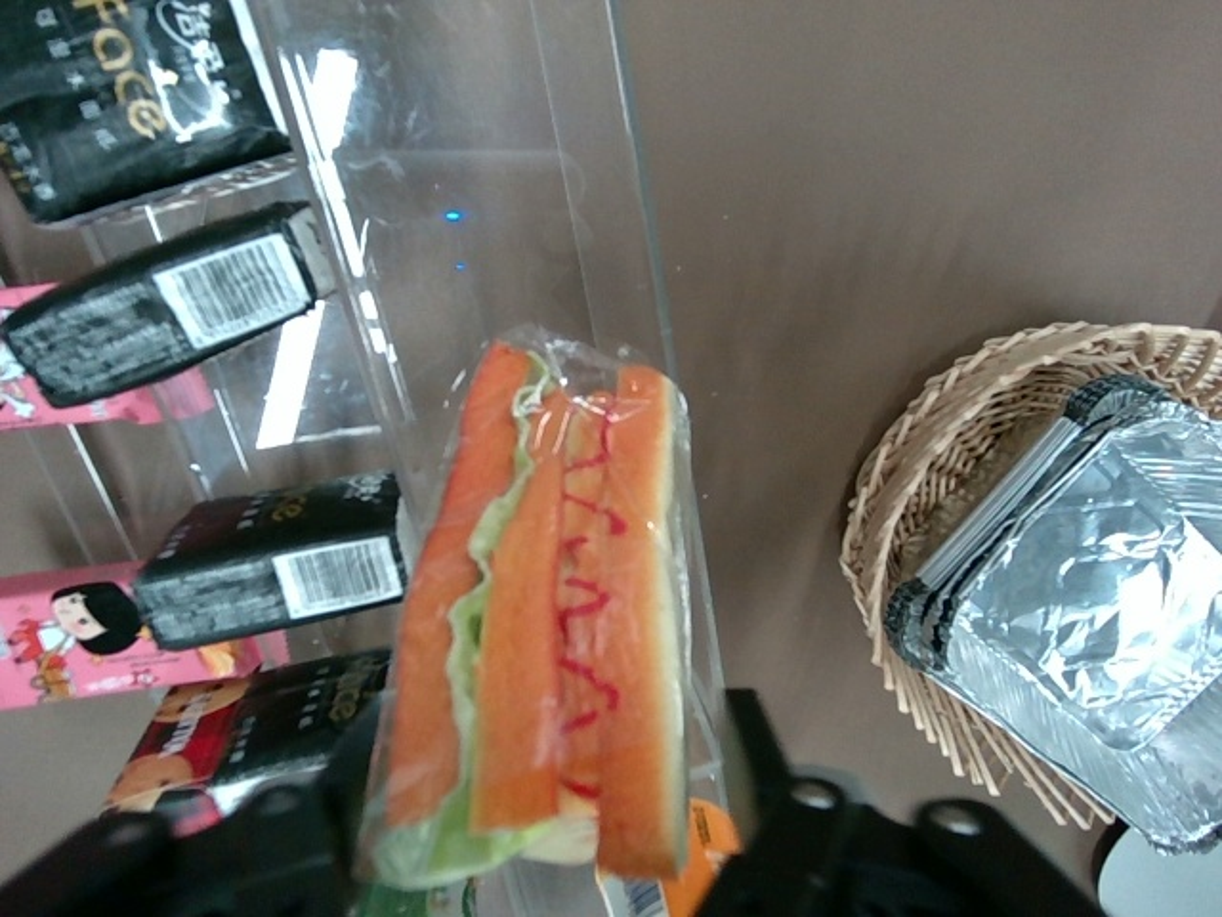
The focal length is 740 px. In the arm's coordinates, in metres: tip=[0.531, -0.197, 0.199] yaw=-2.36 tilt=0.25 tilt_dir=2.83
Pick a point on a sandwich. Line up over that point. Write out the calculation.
Sandwich: pixel (531, 726)
Spot straight below the gripper: (573, 712)
Offset right in the picture ≈ -0.006 m
Offset up in the picture ≈ 0.028 m
Picture right, in the arm's axes = (cos(yaw), sin(yaw)) = (cos(-2.36), sin(-2.36)) = (-0.710, -0.704)
Picture up, in the arm's axes = (-sin(yaw), cos(yaw)) = (0.704, -0.710)
Move = offset right × picture right + offset up × picture up = -0.006 × (-0.710, -0.704) + 0.028 × (0.704, -0.710) = (0.024, -0.016) m
Goal = tip + move = (0.531, -0.197) + (0.024, -0.016) = (0.555, -0.213) m
Length of the move = √(0.024² + (-0.016)²) = 0.029 m
Lined up before the move (within 0.02 m)? 0.029 ≥ 0.02, so no
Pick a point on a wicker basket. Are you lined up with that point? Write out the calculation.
Wicker basket: pixel (936, 440)
Spot straight below the gripper: (573, 712)
Offset right in the picture ≈ 0.165 m
Offset up in the picture ≈ 0.000 m
Picture right, in the arm's axes = (cos(yaw), sin(yaw)) = (cos(-2.36), sin(-2.36)) = (-0.710, -0.704)
Picture up, in the arm's axes = (-sin(yaw), cos(yaw)) = (0.704, -0.710)
Move = offset right × picture right + offset up × picture up = 0.165 × (-0.710, -0.704) + 0.000 × (0.704, -0.710) = (-0.117, -0.116) m
Goal = tip + move = (0.531, -0.197) + (-0.117, -0.116) = (0.414, -0.313) m
Length of the move = √((-0.117)² + (-0.116)²) = 0.165 m
Lined up (within 0.02 m)? 0.165 ≥ 0.02, so no
